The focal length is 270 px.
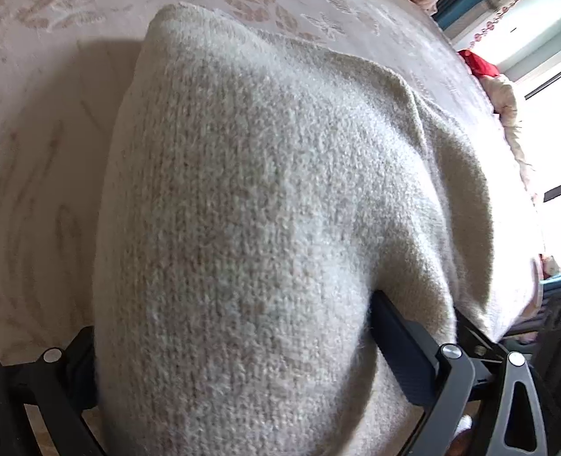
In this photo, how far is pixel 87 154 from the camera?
10.3 centimetres

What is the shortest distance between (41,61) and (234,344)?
193mm

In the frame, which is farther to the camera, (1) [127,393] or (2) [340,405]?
(2) [340,405]

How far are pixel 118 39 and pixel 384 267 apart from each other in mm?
208

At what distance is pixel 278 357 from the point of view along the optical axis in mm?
69

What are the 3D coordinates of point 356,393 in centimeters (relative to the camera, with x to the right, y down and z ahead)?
(3.2, 6.5, 9.1)

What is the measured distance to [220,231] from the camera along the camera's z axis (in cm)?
7.0

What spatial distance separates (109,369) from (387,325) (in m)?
0.094

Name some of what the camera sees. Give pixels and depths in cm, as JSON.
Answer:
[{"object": "cream knitted garment", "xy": [250, 216], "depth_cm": 7.4}]

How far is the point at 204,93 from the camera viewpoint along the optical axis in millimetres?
77

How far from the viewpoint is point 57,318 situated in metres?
0.079

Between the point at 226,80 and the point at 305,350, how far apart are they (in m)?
0.090

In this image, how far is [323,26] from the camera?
254 millimetres

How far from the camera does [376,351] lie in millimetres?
103

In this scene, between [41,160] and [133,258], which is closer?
[133,258]

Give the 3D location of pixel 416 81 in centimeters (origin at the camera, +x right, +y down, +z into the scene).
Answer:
(22.3, -22.5, 34.6)

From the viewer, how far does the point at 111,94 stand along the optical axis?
0.116m
